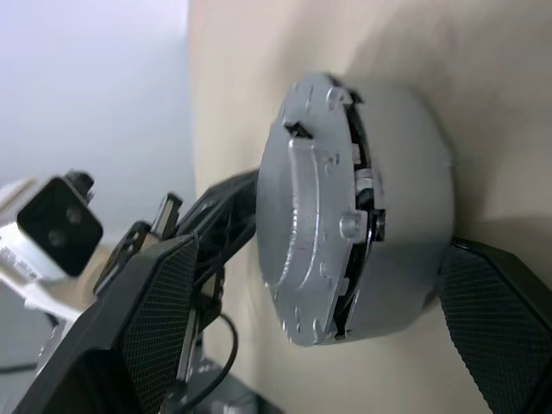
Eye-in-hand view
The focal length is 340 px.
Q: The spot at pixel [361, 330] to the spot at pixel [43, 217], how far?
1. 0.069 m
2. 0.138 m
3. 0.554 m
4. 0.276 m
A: 2
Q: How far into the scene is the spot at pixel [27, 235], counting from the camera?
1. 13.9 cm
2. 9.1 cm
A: 1
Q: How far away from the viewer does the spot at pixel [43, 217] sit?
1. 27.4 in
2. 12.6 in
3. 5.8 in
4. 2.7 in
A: 3
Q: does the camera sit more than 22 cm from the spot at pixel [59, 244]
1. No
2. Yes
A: 1
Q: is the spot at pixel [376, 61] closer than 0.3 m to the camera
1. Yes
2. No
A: 1
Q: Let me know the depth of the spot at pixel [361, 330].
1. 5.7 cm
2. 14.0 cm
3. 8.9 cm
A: 3
